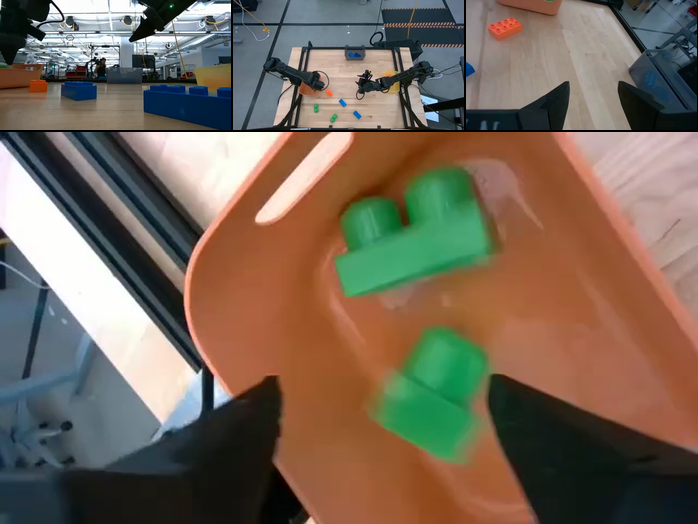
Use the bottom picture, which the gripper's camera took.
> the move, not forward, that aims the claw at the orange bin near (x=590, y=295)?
0.090 meters to the right, then 0.019 meters up.
